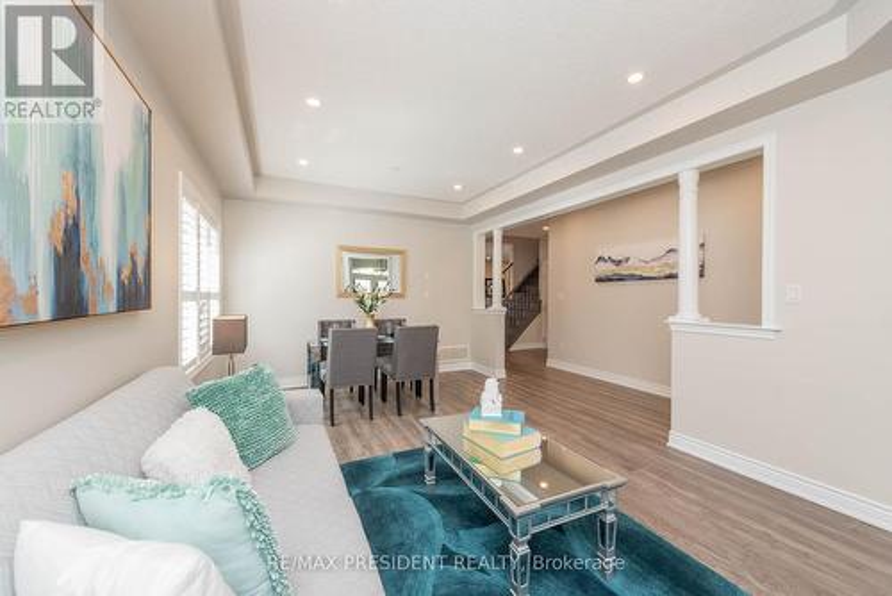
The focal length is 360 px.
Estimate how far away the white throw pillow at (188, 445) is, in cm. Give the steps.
Edge pixels: (140, 468), (247, 468)
Actual span ≈ 36.9 cm
Span in the image = 247 - 140 = 107 px
Depth = focal length × actual span / span in the image = 360 × 36.9 / 107 = 124.1 cm
